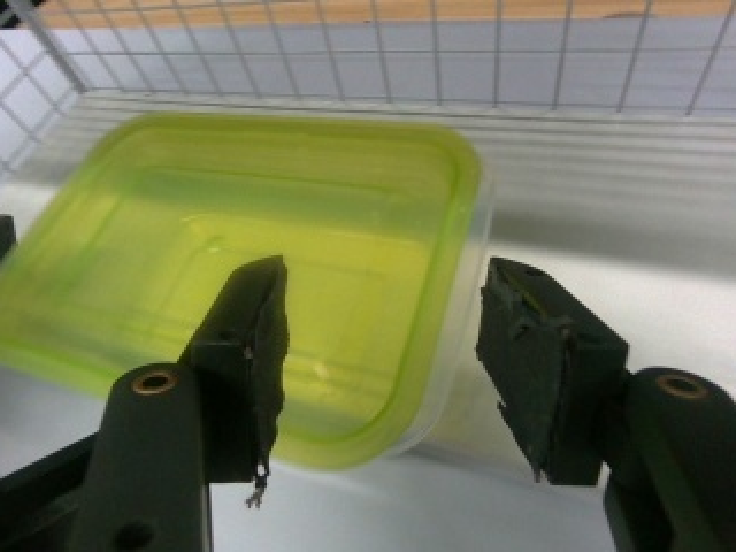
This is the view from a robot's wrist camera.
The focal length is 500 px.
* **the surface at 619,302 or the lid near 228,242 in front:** The surface at 619,302.
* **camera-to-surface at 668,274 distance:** 174 millimeters.
